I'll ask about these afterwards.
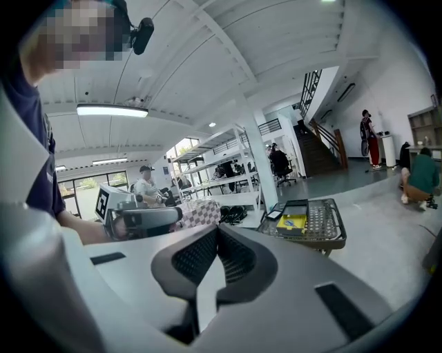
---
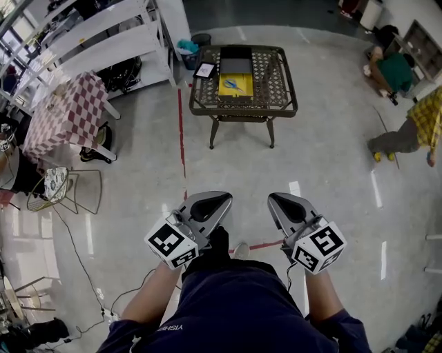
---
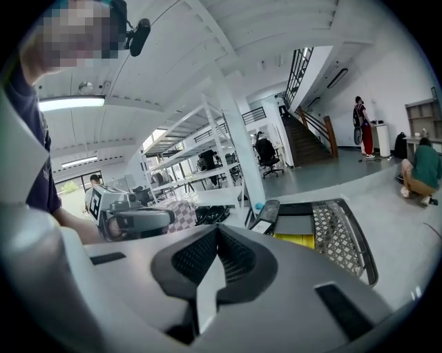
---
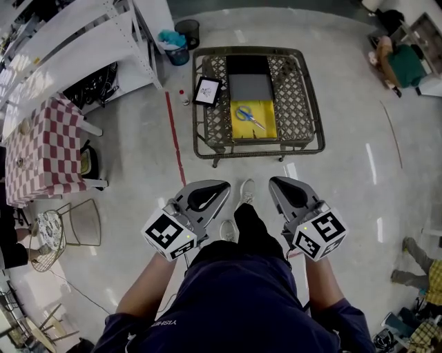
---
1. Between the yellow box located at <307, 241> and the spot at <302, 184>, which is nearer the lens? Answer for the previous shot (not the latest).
the yellow box located at <307, 241>
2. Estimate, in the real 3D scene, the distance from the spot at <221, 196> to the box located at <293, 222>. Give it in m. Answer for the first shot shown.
approx. 1.91 m
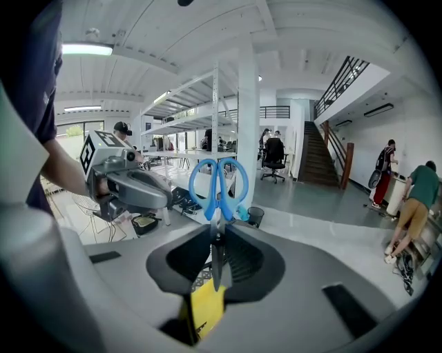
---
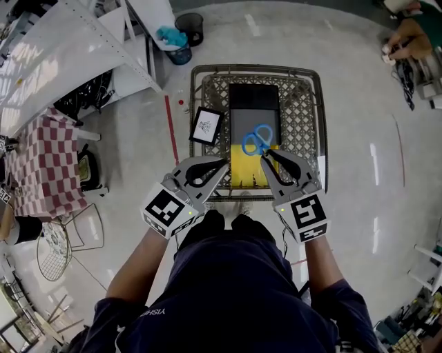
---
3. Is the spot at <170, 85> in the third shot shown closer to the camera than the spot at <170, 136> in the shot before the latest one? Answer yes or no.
yes
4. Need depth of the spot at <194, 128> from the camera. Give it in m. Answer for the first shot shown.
approx. 2.63 m
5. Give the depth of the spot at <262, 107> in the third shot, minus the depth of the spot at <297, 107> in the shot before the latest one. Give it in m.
3.10 m
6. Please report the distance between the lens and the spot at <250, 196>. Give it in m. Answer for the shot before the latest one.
approx. 1.43 m
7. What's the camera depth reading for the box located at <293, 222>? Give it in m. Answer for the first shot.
approx. 0.65 m
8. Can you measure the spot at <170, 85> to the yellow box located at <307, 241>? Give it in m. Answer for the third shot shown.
approx. 2.65 m
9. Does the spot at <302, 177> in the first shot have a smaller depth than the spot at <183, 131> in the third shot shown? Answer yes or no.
no
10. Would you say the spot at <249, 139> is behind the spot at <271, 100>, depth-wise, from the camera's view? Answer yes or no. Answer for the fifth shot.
no
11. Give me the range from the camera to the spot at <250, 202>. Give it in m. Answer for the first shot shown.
approx. 1.56 m
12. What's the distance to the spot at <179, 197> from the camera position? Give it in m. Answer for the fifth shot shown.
approx. 1.59 m
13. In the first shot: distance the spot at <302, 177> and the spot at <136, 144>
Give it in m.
approx. 5.48 m
